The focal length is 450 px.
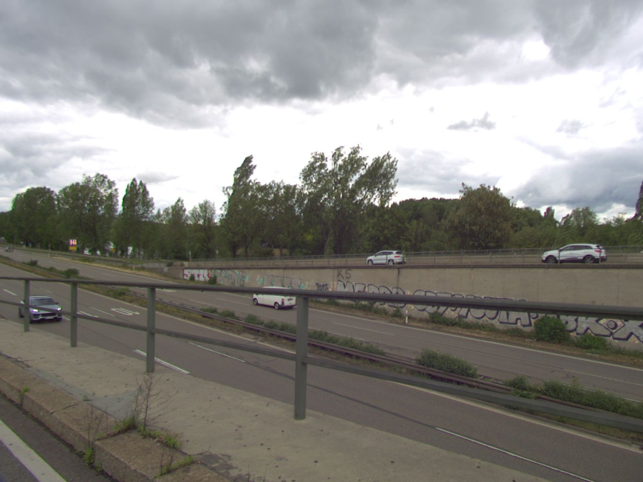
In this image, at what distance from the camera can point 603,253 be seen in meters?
31.4

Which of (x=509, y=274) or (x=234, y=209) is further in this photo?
(x=234, y=209)

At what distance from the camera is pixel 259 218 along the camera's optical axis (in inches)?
2477

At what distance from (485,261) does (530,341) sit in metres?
11.4

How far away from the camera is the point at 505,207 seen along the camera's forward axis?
143ft

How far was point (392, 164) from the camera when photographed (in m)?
65.0

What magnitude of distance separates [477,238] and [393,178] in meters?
21.7

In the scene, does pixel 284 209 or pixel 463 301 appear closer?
pixel 463 301

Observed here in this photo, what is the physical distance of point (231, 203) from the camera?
7267cm

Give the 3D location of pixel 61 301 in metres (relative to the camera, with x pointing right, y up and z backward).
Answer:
(-25.33, -5.76, -45.24)

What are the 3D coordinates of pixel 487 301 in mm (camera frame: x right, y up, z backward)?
(12852, -4499, -34425)

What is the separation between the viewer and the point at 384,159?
2664 inches

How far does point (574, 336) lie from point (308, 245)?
52.3 meters

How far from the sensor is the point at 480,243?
43.9 meters

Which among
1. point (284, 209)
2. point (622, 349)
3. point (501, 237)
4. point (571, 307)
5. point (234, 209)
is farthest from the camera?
point (234, 209)

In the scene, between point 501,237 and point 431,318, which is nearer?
point 431,318

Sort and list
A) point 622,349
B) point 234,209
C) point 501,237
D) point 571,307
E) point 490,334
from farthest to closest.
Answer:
point 234,209 > point 501,237 > point 490,334 > point 571,307 > point 622,349

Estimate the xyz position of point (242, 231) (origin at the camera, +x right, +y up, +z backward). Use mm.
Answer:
(-11990, 1432, -69614)

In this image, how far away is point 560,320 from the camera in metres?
30.6

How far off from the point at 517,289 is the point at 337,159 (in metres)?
42.7

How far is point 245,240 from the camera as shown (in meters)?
75.1

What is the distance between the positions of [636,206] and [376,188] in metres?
36.8

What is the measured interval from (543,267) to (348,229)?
35.8 meters
